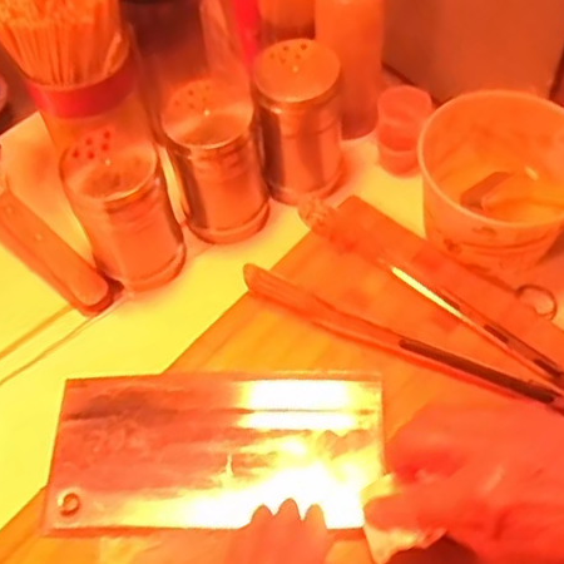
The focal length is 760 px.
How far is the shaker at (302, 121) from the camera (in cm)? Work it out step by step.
Endpoints: (291, 39), (296, 204)
True size ≈ 11.9 cm
Size in the image = sqrt((296 - 291)^2 + (204 - 39)^2) = 165 px
Distance from the camera = focal length * true size / size in the image = 760 * 11.9 / 165 = 54.8 cm
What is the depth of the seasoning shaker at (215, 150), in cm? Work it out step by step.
Endpoints: (199, 78), (230, 243)
True size ≈ 11.8 cm
Size in the image = sqrt((230 - 199)^2 + (243 - 78)^2) = 168 px
Distance from the camera = focal length * true size / size in the image = 760 * 11.8 / 168 = 53.4 cm
